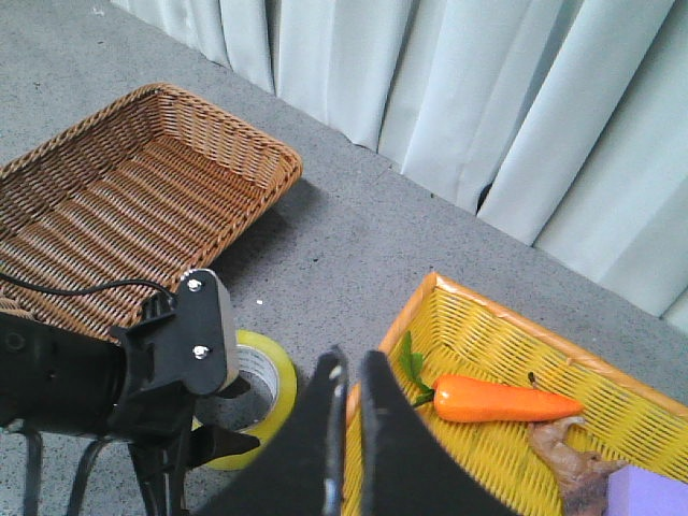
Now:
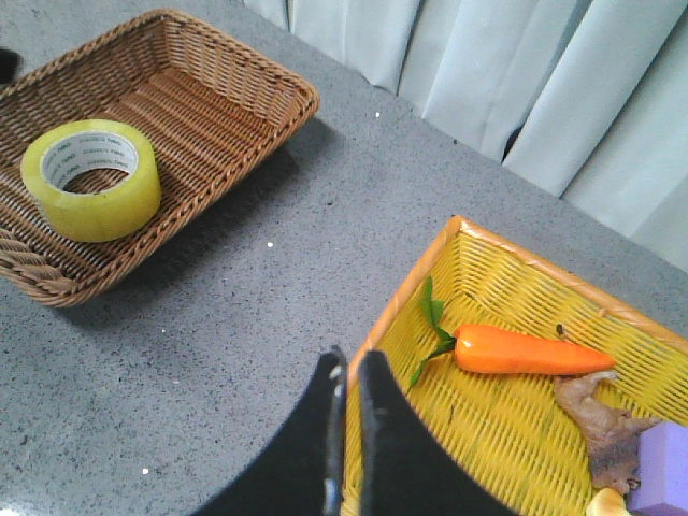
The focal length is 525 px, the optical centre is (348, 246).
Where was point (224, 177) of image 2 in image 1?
[215, 243]
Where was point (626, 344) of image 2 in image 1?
[592, 390]
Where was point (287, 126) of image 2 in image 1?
[273, 191]
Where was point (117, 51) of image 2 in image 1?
[114, 124]
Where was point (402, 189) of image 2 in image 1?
[383, 244]
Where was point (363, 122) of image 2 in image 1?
[346, 179]
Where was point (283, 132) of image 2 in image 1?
[270, 198]
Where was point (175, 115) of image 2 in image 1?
[169, 181]
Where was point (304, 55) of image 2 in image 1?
[290, 117]
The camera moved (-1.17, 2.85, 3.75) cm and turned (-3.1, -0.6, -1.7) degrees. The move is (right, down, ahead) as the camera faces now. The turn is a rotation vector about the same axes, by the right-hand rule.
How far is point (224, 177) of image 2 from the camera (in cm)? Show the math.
Same point in image 1: (215, 243)
Lens distortion: small
With the camera's turn undone = (215, 243) rotated by (3.1, 0.6, 1.7) degrees = (221, 211)
Disparity in y = 211 - 177 = 34 px
Pixels from centre = 211 - 246 = -35 px
Depth = (focal length * move down - pixels from centre * move ahead) / disparity = (525 * 2.85 - (-35) * 3.75) / 34 = (1496.25 - (-131.25)) / 34 = 1627.5 / 34 = 47.9 cm
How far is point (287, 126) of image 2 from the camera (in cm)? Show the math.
Same point in image 1: (273, 191)
Lens distortion: small
With the camera's turn undone = (273, 191) rotated by (3.1, 0.6, 1.7) degrees = (280, 160)
Disparity in y = 160 - 126 = 34 px
Pixels from centre = 160 - 246 = -86 px
Depth = (focal length * move down - pixels from centre * move ahead) / disparity = (525 * 2.85 - (-86) * 3.75) / 34 = (1496.25 - (-322.5)) / 34 = 1818.75 / 34 = 53.5 cm
